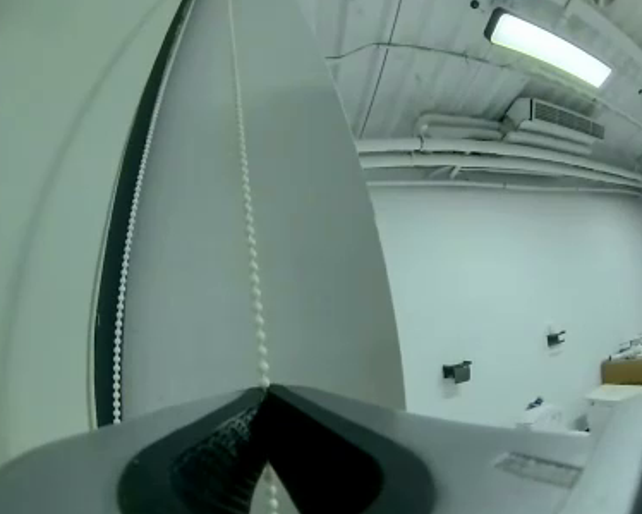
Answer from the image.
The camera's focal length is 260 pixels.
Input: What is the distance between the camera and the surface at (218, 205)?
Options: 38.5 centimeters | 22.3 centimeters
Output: 22.3 centimeters
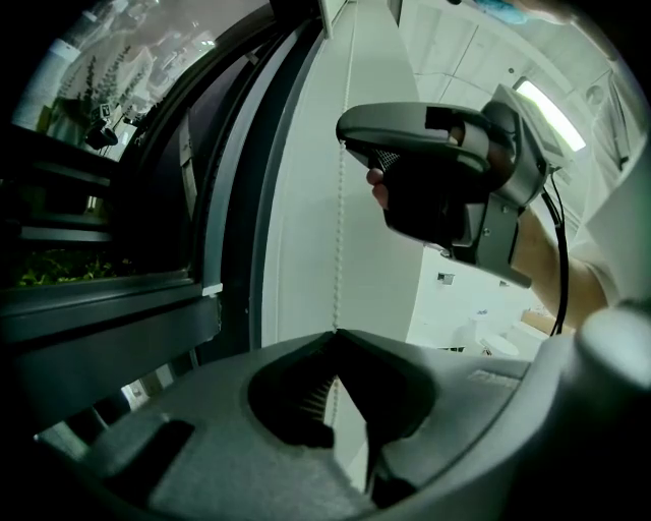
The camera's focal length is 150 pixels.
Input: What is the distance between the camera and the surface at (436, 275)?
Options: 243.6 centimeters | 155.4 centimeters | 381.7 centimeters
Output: 155.4 centimeters
